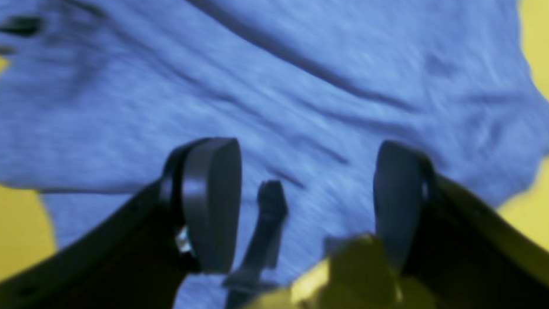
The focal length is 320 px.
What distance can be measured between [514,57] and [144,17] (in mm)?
207

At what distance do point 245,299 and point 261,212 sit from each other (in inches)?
1.79

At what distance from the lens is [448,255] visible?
2.81 inches

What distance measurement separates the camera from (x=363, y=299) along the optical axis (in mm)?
163

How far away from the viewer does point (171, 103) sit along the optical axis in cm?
18.2

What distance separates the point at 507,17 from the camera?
0.589 ft

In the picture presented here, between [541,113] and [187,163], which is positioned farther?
[541,113]

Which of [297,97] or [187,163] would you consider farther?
[297,97]

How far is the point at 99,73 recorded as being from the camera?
0.618 ft

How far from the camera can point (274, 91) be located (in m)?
0.18

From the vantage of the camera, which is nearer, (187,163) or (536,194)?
(187,163)

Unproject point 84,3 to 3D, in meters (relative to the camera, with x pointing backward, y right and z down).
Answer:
(-0.186, -0.100, -0.080)

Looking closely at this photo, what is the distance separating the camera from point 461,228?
0.218 ft

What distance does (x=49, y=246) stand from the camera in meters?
0.17

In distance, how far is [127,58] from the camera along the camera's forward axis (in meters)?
0.19

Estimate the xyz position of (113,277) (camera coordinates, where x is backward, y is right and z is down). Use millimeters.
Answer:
(-65, -31, 24)

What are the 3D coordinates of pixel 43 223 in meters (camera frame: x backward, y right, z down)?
(-0.176, -0.119, 0.036)

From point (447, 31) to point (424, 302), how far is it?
0.497 feet

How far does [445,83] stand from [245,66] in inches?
4.39

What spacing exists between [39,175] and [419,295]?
0.674 feet

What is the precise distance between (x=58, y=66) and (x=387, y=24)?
0.586ft
